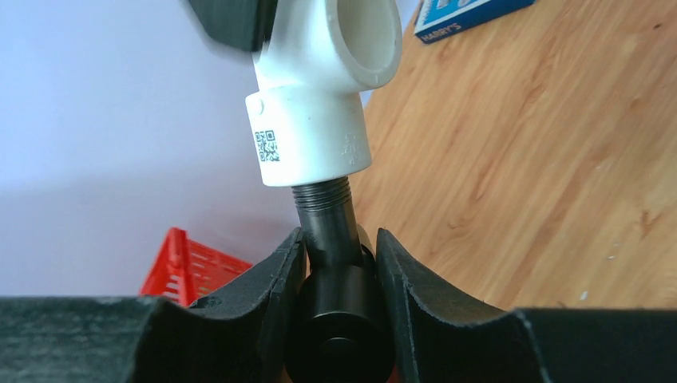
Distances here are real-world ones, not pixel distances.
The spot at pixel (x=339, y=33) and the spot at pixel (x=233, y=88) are 0.565 meters apart.
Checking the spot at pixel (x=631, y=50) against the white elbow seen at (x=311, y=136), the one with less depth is the white elbow seen at (x=311, y=136).
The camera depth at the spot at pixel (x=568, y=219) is 0.314 meters.
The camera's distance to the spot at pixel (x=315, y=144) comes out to 0.100 meters.
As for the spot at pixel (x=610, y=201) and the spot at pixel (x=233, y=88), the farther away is the spot at pixel (x=233, y=88).
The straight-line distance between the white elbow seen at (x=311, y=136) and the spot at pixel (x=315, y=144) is 0.003 meters.
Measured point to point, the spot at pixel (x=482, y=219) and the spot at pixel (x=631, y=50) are 0.210 meters apart.
